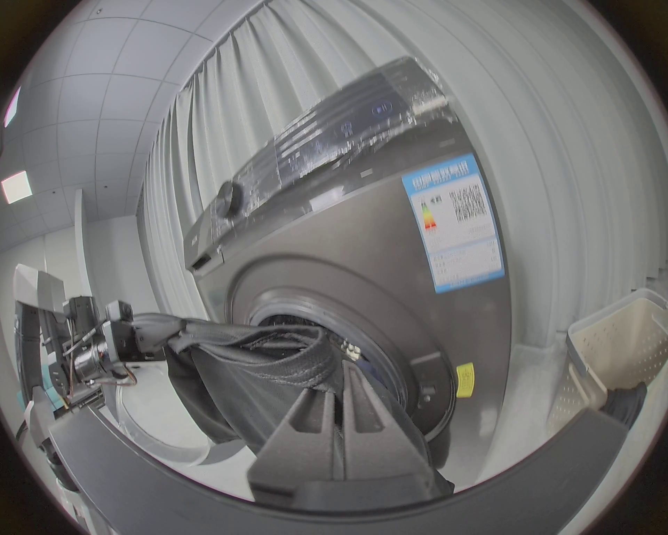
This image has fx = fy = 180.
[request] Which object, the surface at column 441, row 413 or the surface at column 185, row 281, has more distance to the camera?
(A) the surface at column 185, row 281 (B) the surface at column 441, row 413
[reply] (A)
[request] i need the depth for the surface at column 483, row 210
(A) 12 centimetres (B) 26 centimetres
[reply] (A)
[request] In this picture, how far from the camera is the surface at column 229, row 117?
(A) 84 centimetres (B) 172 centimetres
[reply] (A)
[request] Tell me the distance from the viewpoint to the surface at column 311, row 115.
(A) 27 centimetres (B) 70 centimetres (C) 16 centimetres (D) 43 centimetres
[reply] (C)
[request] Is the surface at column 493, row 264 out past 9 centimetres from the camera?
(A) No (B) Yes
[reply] (B)
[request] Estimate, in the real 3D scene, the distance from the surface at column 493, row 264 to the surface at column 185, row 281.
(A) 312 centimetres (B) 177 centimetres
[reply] (B)
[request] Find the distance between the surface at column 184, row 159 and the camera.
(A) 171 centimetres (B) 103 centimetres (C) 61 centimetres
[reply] (B)
